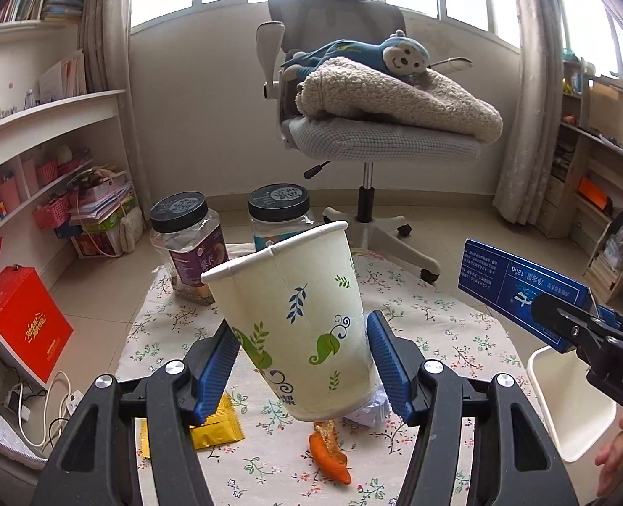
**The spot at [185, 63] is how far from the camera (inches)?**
33.6 inches

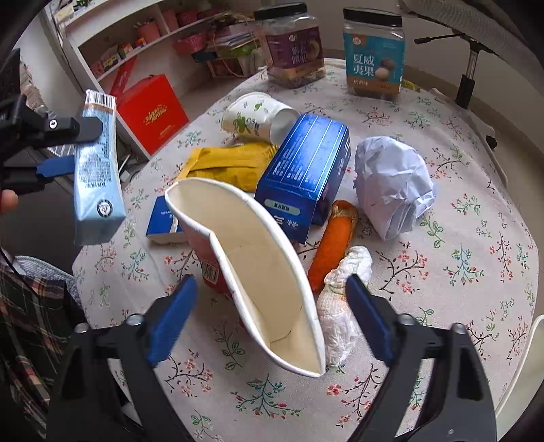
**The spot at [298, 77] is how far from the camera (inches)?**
12.3 inches

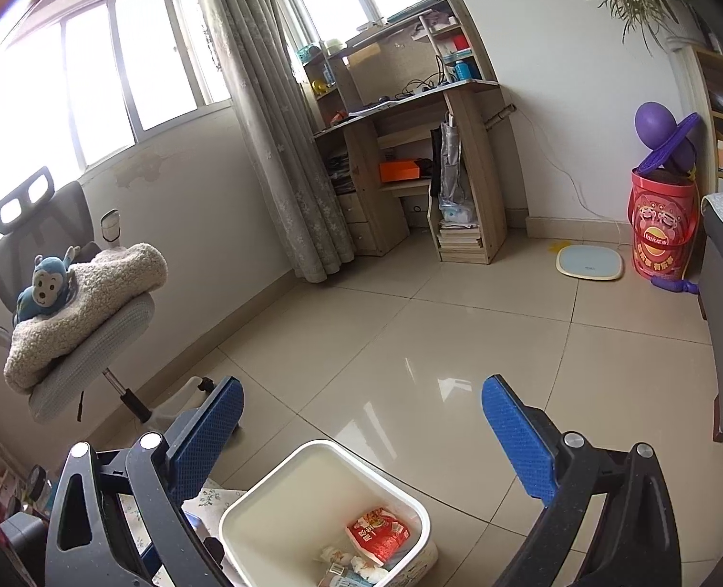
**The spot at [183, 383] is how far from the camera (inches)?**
44.9 inches

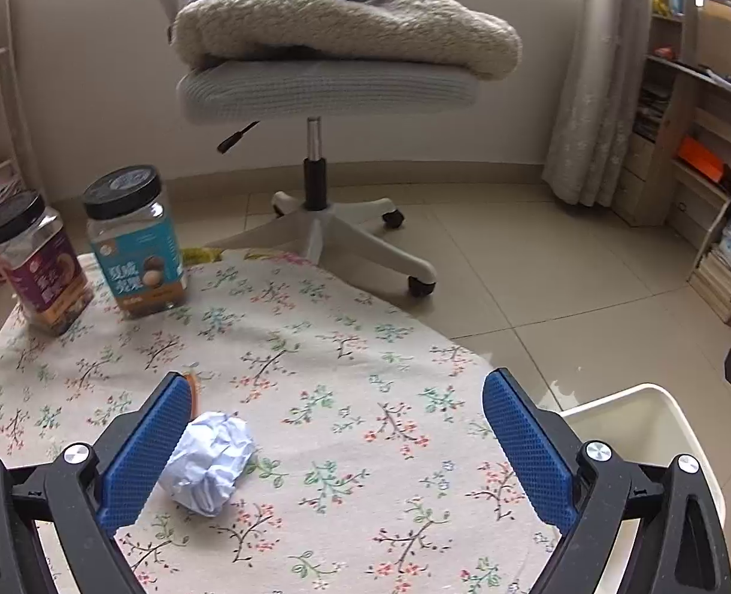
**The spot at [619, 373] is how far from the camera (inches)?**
27.3 inches

